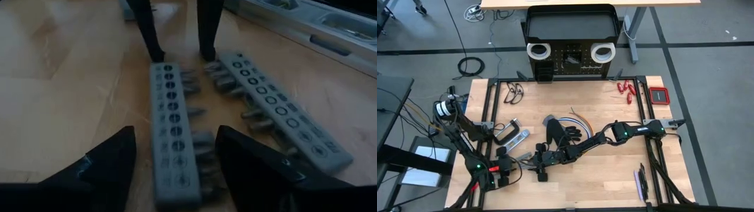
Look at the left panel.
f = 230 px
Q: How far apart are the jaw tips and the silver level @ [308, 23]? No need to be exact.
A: approx. 0.13m
